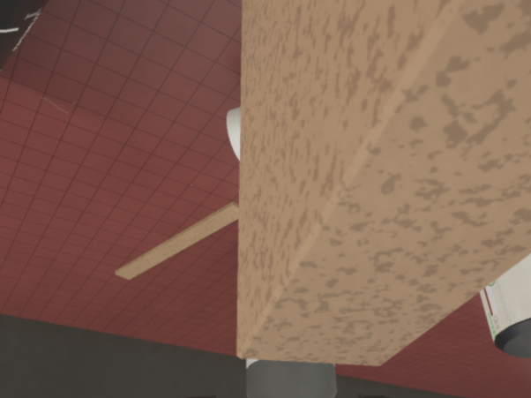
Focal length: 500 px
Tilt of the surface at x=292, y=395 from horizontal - 62 deg
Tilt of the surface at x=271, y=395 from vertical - 28 deg
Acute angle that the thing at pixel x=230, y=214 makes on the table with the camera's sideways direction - 43 deg
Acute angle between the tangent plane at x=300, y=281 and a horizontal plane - 0 deg
